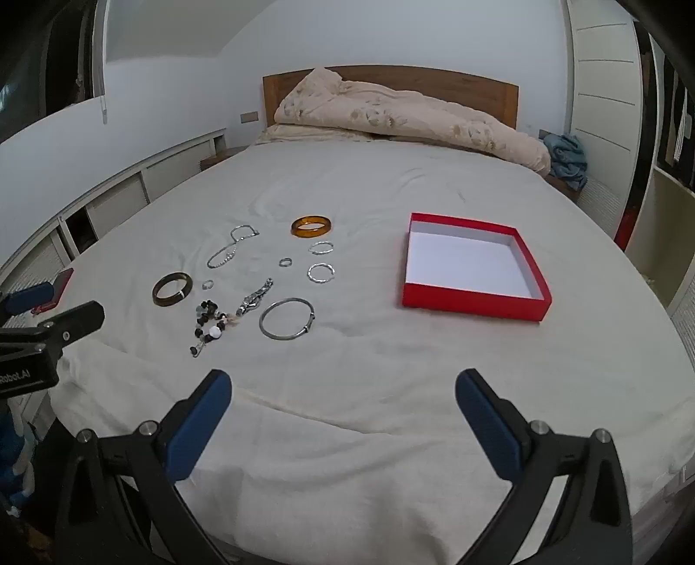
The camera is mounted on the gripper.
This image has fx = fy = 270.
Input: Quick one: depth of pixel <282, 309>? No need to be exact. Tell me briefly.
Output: Pixel <282, 309> appears at a camera distance of 33 cm.
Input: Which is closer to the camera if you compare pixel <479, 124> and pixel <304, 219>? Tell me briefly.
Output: Measured from the camera, the closer of pixel <479, 124> and pixel <304, 219> is pixel <304, 219>.
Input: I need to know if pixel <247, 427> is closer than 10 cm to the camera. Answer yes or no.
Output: No.
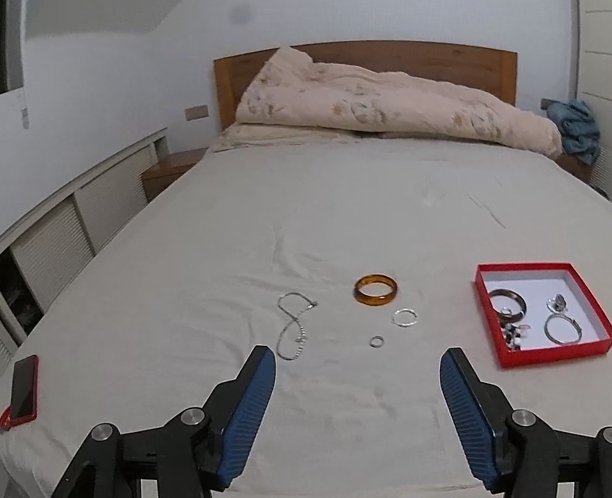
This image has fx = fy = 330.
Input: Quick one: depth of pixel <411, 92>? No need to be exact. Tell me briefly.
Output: Pixel <411, 92> appears at a camera distance of 143 cm.
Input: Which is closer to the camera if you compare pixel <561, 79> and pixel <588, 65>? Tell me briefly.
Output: Measured from the camera, the closer of pixel <561, 79> and pixel <588, 65> is pixel <588, 65>.
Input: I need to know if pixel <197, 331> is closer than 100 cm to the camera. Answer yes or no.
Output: Yes.
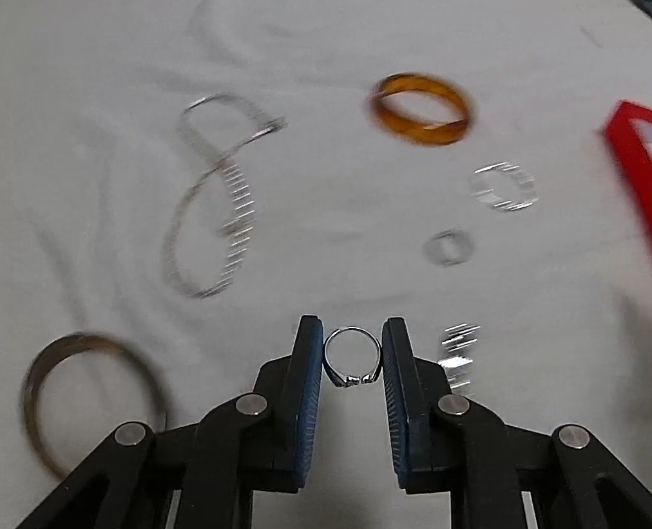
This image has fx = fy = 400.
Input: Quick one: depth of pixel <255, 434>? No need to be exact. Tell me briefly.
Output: Pixel <255, 434> appears at a camera distance of 8 cm.
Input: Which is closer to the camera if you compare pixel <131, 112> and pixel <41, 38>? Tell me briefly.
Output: Measured from the camera, the closer of pixel <131, 112> and pixel <41, 38> is pixel <131, 112>.
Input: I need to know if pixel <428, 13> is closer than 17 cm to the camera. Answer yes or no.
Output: No.
